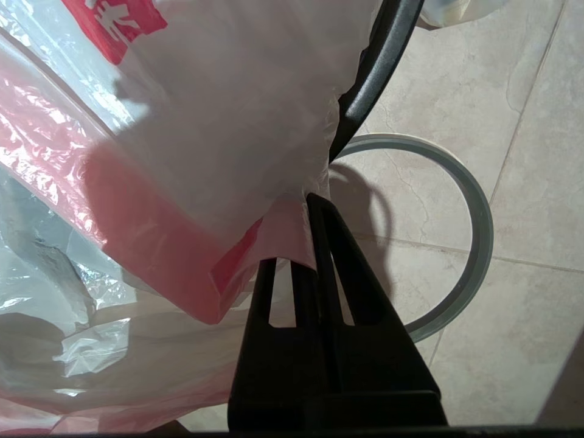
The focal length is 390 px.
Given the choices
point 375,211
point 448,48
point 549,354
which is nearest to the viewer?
point 448,48

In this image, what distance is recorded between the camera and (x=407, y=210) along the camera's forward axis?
425 millimetres

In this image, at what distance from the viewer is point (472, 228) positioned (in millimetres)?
437

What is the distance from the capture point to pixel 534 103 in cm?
39.3

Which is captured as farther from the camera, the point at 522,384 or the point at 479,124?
the point at 522,384

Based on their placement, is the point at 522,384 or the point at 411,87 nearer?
the point at 411,87

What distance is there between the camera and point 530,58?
14.89 inches

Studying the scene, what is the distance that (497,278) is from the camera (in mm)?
461

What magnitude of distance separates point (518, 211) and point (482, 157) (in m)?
0.078

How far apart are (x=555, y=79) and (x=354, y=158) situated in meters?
0.205

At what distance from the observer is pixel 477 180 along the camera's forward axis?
1.373 ft

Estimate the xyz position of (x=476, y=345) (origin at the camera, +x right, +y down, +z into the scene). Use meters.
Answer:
(0.228, 0.157, 0.491)

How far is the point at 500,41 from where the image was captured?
0.371m

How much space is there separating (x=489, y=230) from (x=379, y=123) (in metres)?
0.176

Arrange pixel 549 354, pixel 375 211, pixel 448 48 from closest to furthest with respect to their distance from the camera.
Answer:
pixel 448 48
pixel 375 211
pixel 549 354

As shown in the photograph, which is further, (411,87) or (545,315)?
(545,315)

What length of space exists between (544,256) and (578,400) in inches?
9.10

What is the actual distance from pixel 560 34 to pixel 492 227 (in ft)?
0.638

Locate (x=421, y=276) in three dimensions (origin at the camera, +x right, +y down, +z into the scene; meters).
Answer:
(0.148, 0.066, 0.453)

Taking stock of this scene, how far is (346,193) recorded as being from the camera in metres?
0.416

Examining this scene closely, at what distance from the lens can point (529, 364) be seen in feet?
1.656

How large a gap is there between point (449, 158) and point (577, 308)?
0.259 metres

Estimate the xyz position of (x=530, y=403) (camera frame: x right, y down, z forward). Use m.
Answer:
(0.315, 0.243, 0.526)
